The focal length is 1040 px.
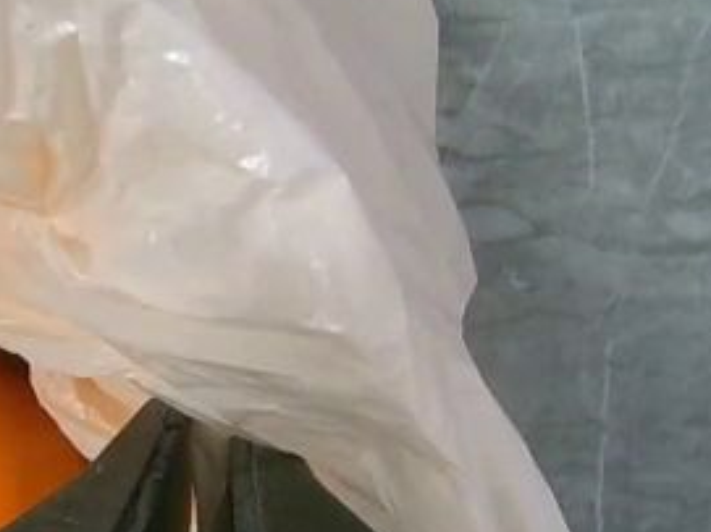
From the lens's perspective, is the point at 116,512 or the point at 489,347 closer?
the point at 116,512

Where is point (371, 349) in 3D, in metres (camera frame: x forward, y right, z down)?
(0.124, 0.002, 0.010)

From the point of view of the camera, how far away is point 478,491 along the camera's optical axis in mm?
131

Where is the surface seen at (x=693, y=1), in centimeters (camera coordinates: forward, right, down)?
(21.7, 6.8, -5.3)

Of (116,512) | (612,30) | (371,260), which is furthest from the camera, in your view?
(612,30)

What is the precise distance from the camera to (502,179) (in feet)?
0.729

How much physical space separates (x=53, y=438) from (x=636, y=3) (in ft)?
0.482

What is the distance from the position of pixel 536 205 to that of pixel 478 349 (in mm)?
33

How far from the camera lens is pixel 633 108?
0.717ft

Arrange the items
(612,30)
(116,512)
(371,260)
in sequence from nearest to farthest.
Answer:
(116,512)
(371,260)
(612,30)

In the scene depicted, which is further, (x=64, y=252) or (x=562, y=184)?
(x=562, y=184)

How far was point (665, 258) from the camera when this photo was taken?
21.7cm

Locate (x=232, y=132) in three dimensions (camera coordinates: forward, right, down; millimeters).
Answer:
(126, -15, -16)

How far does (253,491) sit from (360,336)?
0.027 metres

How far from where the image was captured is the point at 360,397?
0.126 m

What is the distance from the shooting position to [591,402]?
0.219 meters

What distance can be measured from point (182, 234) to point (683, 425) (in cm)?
13.0

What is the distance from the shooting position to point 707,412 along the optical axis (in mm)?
216

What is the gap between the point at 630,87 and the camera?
8.61 inches

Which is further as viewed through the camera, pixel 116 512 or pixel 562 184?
pixel 562 184

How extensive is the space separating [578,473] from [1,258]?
0.434 feet

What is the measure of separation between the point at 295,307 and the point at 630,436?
117 mm

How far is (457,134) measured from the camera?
22.4 cm
